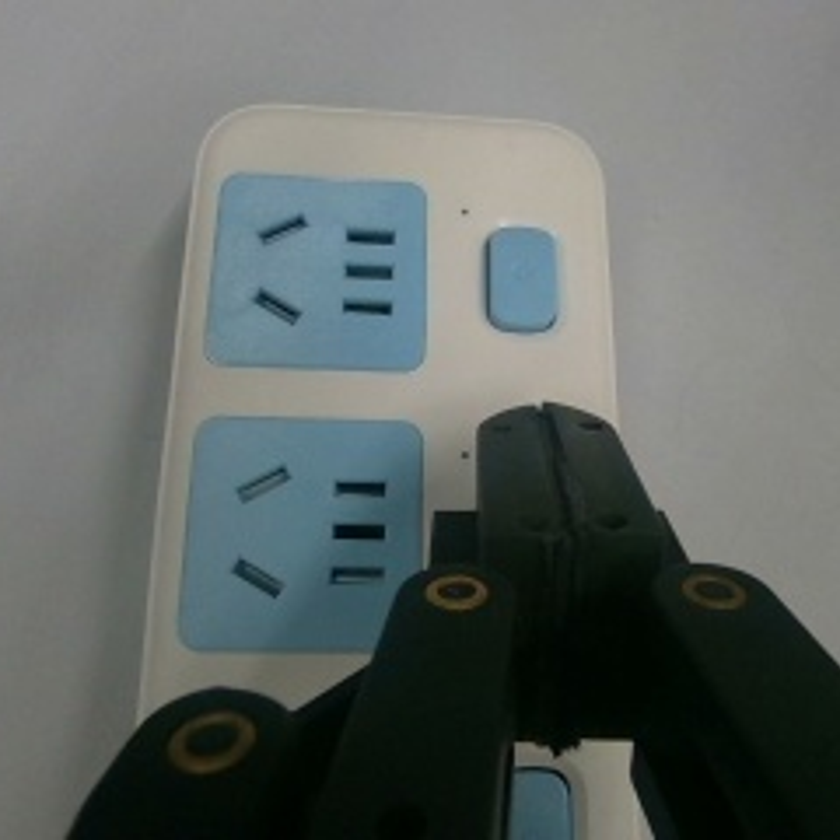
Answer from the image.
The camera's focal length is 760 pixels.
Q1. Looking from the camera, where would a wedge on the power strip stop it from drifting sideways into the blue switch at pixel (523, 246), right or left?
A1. right

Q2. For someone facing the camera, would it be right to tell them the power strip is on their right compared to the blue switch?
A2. yes

